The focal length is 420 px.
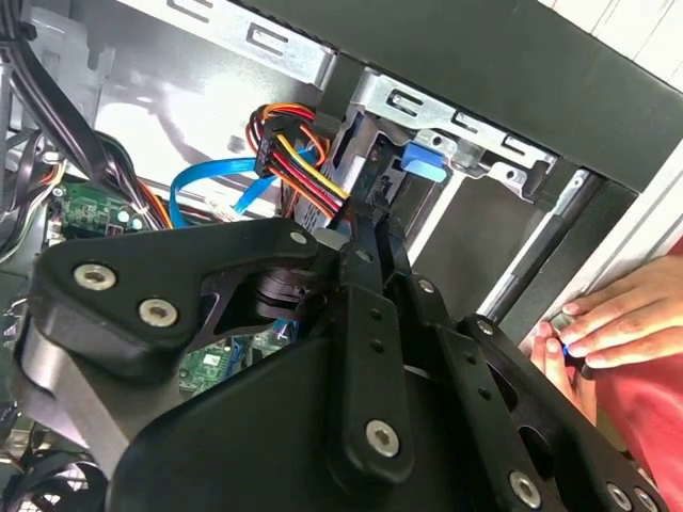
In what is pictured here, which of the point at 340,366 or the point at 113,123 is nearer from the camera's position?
the point at 340,366

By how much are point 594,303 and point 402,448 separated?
1.435 feet

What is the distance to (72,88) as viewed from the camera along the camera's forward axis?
21.7 cm

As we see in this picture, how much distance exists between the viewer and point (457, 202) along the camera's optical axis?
0.273 metres

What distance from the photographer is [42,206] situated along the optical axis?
29.5cm

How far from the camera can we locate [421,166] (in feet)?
0.518

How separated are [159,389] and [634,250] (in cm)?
47.8

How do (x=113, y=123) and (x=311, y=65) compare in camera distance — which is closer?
(x=311, y=65)

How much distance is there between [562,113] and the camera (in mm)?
144

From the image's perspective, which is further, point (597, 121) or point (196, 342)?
point (597, 121)

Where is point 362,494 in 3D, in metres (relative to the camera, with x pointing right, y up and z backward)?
(0.003, -0.035, -0.062)

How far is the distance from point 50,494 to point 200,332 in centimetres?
35.4

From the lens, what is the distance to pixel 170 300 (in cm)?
7.5

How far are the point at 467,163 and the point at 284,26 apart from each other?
9.0 centimetres

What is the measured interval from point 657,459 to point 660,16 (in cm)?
54.9

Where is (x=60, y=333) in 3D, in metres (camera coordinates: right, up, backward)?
(-0.045, -0.013, -0.067)

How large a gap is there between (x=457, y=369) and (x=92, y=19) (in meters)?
0.290

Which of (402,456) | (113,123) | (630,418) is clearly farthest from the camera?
(630,418)

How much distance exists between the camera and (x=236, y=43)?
122 mm

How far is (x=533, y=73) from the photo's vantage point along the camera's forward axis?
13.5 centimetres

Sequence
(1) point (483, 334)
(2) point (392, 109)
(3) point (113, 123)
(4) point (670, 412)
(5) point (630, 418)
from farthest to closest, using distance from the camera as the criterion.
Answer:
(5) point (630, 418), (4) point (670, 412), (3) point (113, 123), (2) point (392, 109), (1) point (483, 334)

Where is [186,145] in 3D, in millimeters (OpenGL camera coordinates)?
(-110, 77, -301)

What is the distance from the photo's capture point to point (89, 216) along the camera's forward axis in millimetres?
298
